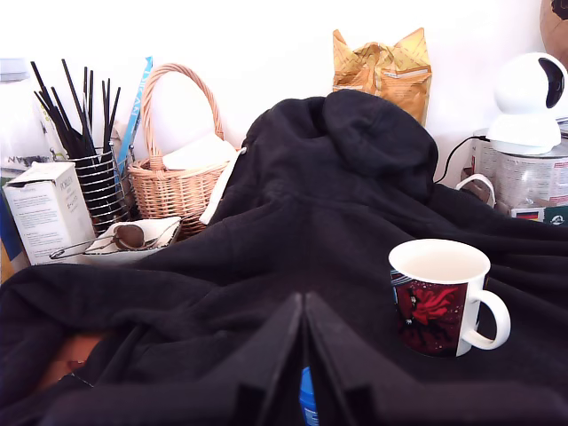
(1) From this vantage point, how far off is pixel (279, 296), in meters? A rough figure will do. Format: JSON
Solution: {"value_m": 0.46}
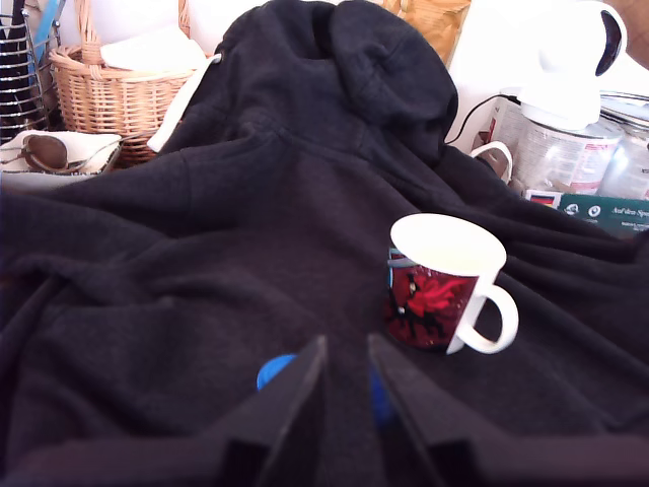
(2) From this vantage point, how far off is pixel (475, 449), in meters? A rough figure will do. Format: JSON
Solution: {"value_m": 0.06}
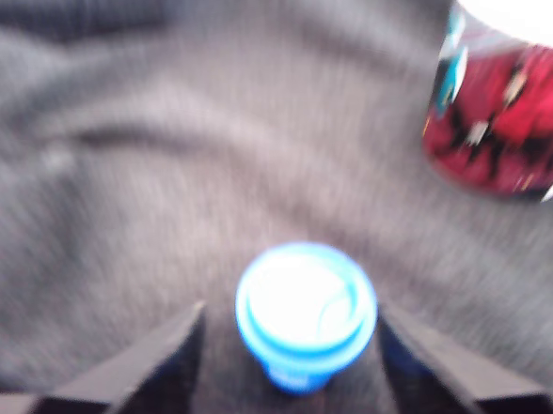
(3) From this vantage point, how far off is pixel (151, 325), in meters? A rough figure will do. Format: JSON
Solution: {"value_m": 0.16}
